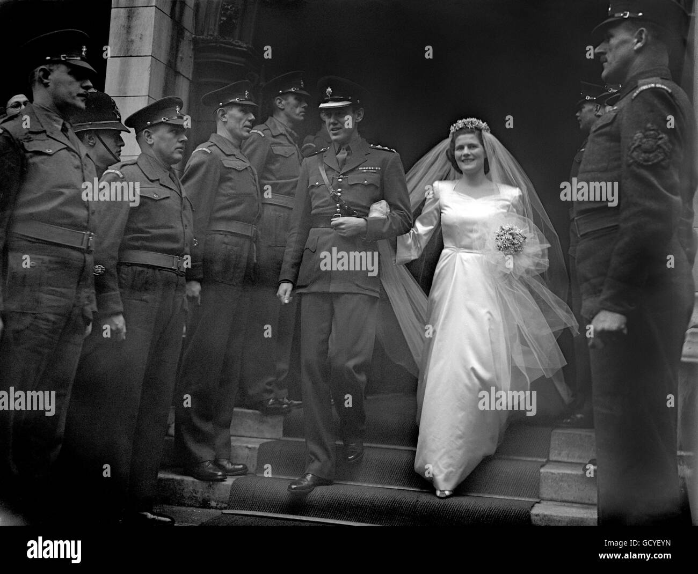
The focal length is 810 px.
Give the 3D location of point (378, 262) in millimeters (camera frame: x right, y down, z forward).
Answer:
(175, -149, 4836)

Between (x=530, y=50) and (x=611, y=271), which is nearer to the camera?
(x=611, y=271)

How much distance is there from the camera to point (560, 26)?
489cm

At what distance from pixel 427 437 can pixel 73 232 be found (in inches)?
93.3

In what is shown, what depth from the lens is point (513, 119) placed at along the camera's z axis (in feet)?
16.5

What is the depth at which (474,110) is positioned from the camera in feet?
16.5

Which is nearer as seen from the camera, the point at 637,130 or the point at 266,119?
the point at 637,130

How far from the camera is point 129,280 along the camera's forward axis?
15.4 ft

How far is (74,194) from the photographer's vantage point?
4750mm

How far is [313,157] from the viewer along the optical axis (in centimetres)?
495

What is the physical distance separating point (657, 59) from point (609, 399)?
1.81 metres

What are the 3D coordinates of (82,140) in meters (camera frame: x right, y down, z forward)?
(-1.66, -0.92, 5.07)

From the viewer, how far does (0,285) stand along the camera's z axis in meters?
4.69

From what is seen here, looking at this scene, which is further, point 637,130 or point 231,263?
point 231,263

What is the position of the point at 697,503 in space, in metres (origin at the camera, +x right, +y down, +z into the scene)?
(1.91, 1.19, 4.44)

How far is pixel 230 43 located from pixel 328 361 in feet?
7.29

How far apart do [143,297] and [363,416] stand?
4.75 ft

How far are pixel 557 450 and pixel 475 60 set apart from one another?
8.07 ft

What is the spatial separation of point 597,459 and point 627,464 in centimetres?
16

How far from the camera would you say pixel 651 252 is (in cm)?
407

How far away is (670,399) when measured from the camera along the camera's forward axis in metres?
4.27
